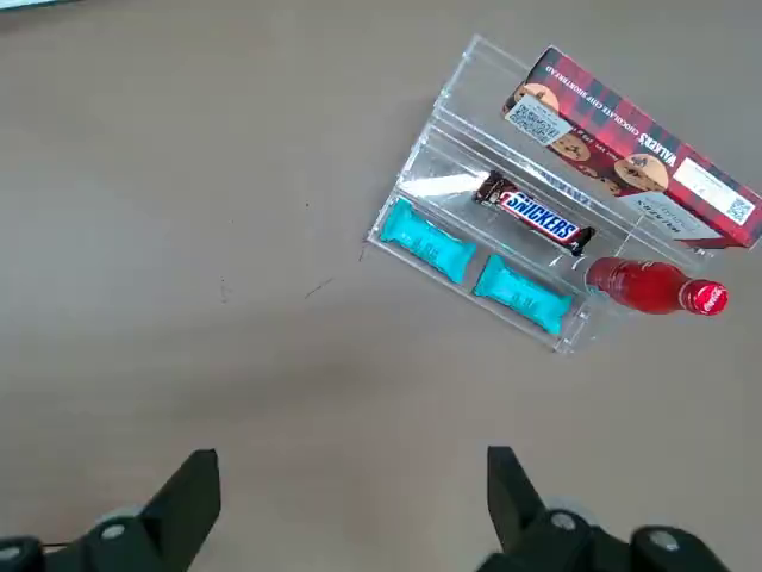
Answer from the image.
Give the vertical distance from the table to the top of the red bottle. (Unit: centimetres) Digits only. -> 26.0
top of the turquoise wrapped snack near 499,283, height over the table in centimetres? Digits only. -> 3.7
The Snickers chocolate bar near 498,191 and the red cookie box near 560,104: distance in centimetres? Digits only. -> 15.2
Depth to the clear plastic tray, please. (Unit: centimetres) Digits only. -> 52.2
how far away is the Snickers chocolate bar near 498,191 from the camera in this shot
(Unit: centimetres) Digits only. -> 52.4
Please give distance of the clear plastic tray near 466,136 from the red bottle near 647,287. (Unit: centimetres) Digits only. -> 24.8
